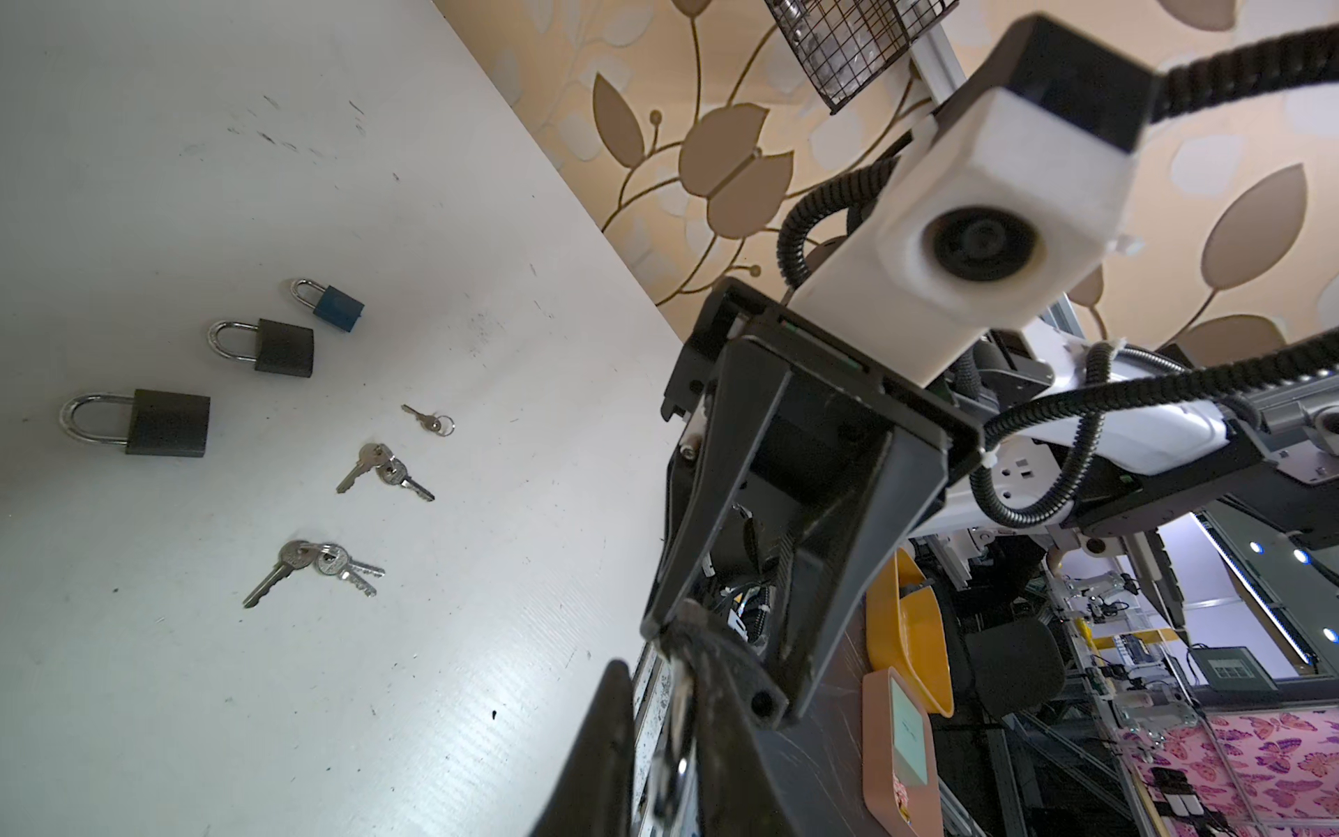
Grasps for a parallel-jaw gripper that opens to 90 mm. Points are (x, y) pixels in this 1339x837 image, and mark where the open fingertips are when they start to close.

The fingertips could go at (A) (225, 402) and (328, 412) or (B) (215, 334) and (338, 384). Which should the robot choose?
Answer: B

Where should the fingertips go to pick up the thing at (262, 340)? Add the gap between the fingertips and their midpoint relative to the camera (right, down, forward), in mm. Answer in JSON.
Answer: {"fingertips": [[230, 343], [329, 361]], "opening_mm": 50, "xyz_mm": [-251, -39, 302]}

